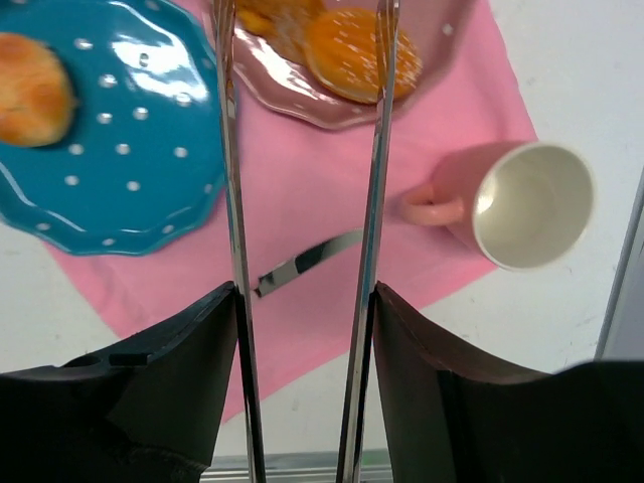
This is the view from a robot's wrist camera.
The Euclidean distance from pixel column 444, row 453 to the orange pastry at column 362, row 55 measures 9.5 inches.
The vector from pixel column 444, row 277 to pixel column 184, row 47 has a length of 11.0 inches.
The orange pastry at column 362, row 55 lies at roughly 9.8 inches from the camera.
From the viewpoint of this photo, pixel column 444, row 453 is 2.6 inches away.
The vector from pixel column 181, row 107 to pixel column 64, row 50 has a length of 3.3 inches.
